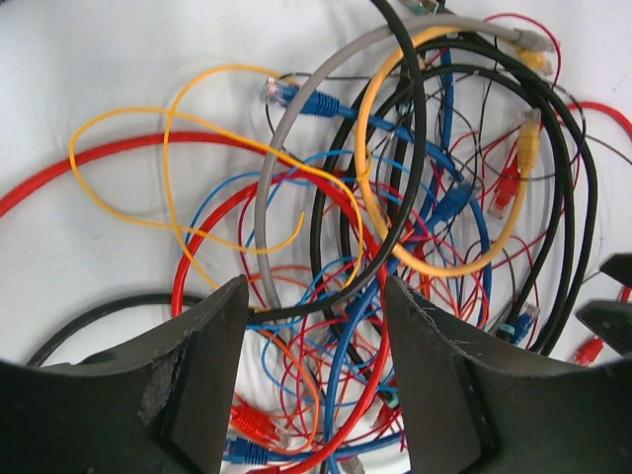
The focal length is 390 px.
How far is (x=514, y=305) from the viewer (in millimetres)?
324

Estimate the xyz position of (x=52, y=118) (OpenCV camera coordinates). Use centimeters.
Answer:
(-12.7, -5.8, 18.2)

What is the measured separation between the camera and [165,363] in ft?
0.23

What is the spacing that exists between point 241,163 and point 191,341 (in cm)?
15.0

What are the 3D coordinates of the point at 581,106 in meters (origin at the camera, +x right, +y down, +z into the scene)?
(0.222, -0.114, 0.324)

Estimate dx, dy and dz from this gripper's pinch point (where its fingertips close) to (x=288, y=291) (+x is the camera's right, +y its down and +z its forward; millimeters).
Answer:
(-17, 15, 93)

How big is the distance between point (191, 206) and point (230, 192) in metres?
0.02

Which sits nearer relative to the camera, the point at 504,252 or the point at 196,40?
the point at 196,40

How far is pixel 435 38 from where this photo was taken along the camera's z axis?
236mm

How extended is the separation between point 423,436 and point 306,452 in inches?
6.78

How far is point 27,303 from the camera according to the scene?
19.0 cm

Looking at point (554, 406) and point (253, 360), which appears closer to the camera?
point (554, 406)

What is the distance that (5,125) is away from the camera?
17.5 cm

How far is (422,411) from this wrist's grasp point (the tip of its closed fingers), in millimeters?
65

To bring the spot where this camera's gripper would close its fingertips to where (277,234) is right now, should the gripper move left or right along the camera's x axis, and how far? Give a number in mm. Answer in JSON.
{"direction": "left", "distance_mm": 23}

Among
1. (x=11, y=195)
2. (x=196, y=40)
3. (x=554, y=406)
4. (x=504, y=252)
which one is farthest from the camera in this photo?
(x=504, y=252)

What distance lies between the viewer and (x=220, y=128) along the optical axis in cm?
19.8

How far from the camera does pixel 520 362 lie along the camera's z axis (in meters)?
0.07

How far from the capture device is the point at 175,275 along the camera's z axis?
0.706 ft

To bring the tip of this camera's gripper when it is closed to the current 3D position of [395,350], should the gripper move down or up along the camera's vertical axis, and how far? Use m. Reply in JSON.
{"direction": "down", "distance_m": 0.019}

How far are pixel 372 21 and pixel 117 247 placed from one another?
0.661 ft

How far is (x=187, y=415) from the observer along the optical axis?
0.267ft

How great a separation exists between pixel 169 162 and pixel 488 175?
8.87 inches

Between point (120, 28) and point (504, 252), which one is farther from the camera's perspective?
point (504, 252)

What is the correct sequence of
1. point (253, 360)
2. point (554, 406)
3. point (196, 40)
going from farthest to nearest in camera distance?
point (253, 360)
point (196, 40)
point (554, 406)

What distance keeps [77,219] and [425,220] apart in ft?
0.66

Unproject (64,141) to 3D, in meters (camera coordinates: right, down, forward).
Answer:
(-0.124, -0.048, 0.185)
